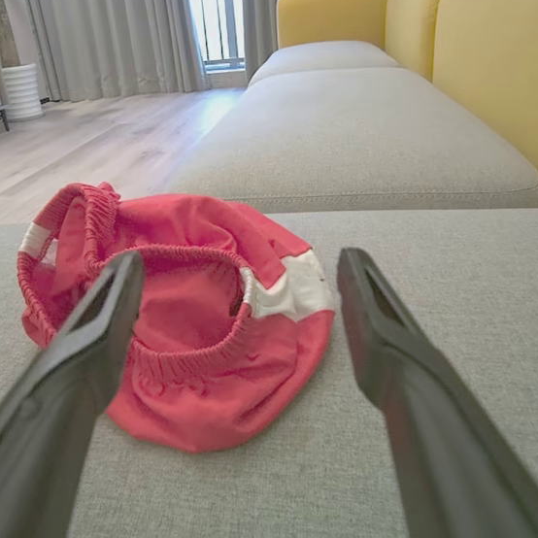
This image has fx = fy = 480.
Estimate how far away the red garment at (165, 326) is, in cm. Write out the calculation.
Actual size ~ 12.9 cm
Endpoints: (138, 437), (198, 196)
Apparent size = sqrt((198 - 138)**2 + (437 - 196)**2) = 248 px
Distance = focal length * actual size / apparent size = 480 * 12.9 / 248 = 25.0 cm
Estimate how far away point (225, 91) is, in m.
3.605
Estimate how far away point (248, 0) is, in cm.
351.0
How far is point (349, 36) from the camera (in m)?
2.634
